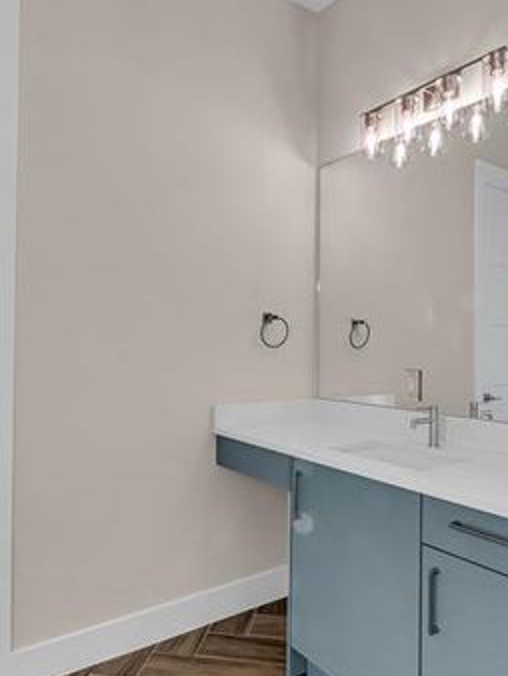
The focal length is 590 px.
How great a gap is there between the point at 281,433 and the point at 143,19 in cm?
173

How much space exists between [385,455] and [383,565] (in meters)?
0.44

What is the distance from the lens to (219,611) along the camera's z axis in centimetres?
258

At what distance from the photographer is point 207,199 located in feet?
8.32

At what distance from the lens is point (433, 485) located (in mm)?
1530

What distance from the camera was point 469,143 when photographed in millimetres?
2163

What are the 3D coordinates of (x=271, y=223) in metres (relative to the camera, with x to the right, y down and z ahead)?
(0.08, -0.53, 2.74)

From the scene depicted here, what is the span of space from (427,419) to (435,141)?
1.07 meters

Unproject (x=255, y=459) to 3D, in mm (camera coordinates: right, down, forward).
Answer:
(7, 473, 2318)

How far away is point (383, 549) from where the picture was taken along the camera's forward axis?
67.7 inches

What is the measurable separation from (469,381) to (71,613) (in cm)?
169

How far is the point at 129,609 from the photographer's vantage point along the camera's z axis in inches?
92.3

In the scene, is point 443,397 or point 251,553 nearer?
point 443,397

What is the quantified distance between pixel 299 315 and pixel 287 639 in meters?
1.39

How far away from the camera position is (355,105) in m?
2.69

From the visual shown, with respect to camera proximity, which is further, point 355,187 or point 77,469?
point 355,187

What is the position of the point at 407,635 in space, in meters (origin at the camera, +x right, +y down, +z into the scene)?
(0.43, 0.83, 1.63)

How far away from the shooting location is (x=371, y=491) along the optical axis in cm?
176

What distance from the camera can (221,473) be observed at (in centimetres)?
259

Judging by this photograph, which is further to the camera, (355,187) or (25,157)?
(355,187)

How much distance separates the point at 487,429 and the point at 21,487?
164 cm
